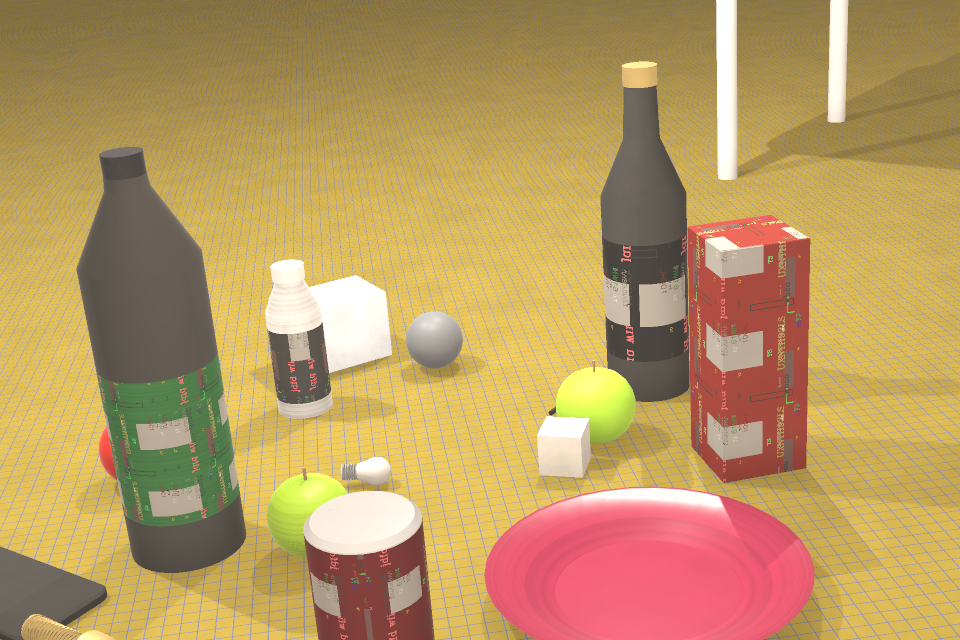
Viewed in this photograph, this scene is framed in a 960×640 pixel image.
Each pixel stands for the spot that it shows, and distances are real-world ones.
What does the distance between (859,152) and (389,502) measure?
1.35m

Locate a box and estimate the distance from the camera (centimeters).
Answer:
[749,346], 100.5 centimeters

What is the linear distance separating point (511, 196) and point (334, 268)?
354 millimetres

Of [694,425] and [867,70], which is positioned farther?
[867,70]

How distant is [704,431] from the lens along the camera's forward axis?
106.7cm

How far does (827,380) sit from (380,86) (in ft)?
5.61

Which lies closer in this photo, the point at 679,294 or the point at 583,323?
the point at 679,294

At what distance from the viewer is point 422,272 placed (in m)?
1.59

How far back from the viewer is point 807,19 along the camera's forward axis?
3142 mm

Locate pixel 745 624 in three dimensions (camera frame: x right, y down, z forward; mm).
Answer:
(172, 197, 845)

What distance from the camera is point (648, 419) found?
3.809ft

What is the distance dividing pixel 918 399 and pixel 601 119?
1225mm

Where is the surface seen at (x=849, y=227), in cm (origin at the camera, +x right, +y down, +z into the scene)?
(46.0, -11.5, 162.8)

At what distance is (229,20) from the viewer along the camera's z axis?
390.9cm

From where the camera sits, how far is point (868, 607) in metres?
0.87

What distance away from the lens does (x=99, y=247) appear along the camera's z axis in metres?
0.90

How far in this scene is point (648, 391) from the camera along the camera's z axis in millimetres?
1191

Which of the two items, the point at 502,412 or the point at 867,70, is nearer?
the point at 502,412
